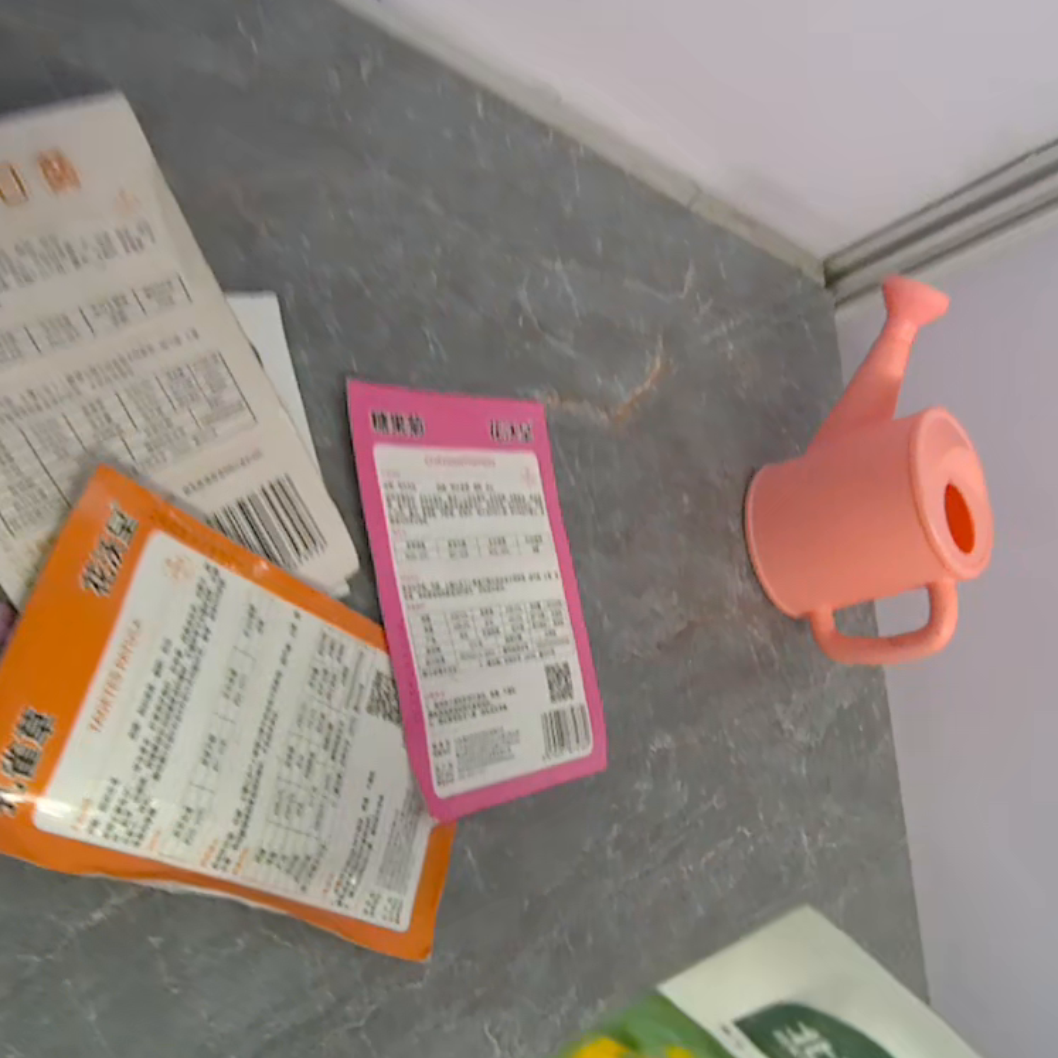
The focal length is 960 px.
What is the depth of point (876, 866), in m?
0.633
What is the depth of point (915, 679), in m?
0.731
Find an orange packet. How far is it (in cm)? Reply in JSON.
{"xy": [177, 748], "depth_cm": 31.1}
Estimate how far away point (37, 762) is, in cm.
27.9
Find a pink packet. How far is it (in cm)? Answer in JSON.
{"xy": [461, 495], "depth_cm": 43.1}
